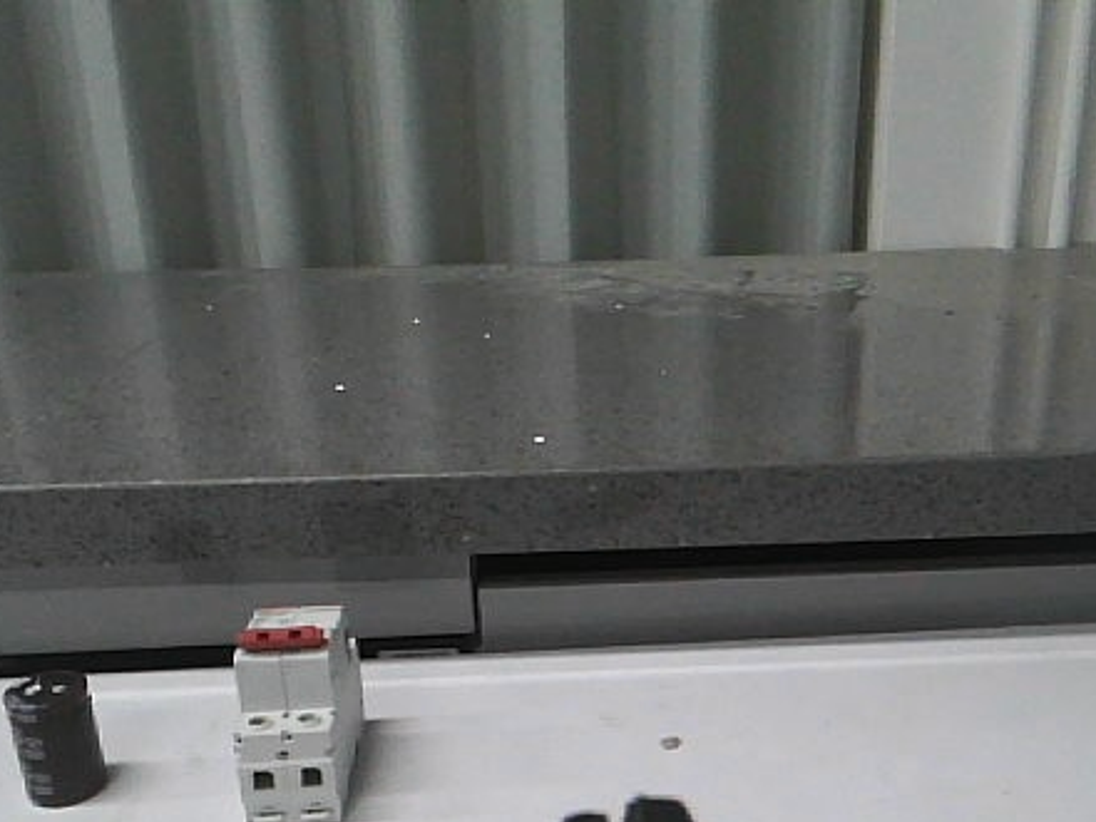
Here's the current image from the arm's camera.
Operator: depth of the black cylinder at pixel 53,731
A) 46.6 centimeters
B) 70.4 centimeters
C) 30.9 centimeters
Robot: A
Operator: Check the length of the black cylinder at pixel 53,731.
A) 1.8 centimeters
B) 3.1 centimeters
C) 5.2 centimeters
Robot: C
